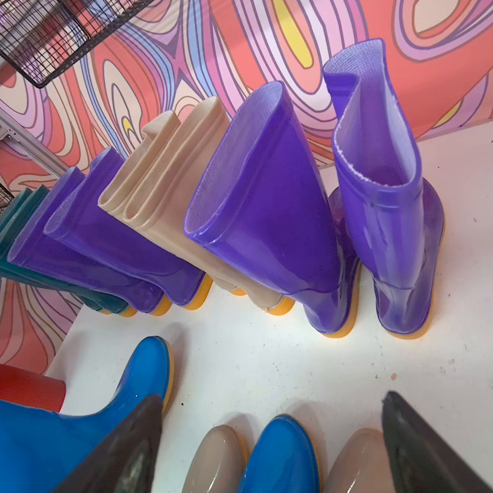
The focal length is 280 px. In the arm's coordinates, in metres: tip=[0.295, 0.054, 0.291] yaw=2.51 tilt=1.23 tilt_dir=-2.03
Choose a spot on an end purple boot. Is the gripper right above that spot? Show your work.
End purple boot: at (393, 207)
Spot straight below the gripper: (396, 483)
Error right in the image ~ 0.058 m
Error up in the image ~ 0.087 m
Image right, in the arm's axes = (cos(yaw), sin(yaw)) = (cos(2.51), sin(2.51)) = (-0.807, 0.590)
Image up, in the arm's axes = (-sin(yaw), cos(yaw)) = (-0.590, -0.807)
Move = error right * image right + error up * image up = 0.058 * (-0.807, 0.590) + 0.087 * (-0.590, -0.807) = (-0.098, -0.036) m
New position = tip + move = (0.295, 0.054) + (-0.098, -0.036) = (0.197, 0.018) m
Distance to move = sqrt((-0.098)**2 + (-0.036)**2) = 0.104 m
Lined up (within 0.02 m)? 0.104 >= 0.02, so no
